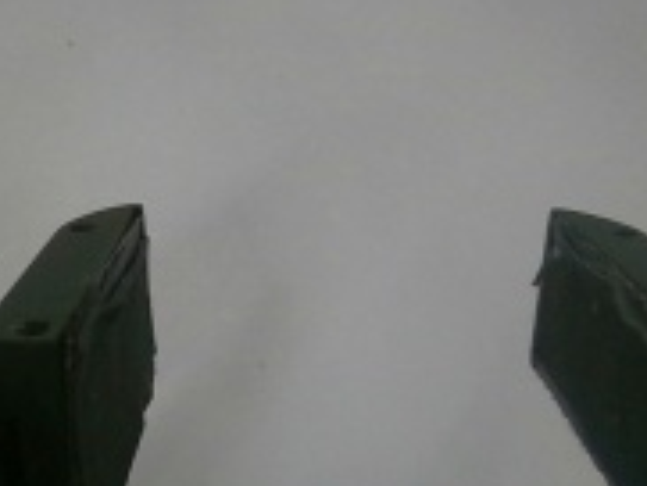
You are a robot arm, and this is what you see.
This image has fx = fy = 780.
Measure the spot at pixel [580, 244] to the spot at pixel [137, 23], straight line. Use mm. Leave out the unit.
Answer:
125
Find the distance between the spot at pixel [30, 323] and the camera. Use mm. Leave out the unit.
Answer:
78
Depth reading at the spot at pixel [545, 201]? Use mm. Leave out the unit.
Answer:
200
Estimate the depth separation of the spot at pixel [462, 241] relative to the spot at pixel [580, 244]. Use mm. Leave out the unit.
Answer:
84
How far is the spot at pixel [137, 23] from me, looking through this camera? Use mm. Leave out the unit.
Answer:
186
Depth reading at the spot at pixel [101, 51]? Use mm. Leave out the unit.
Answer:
181
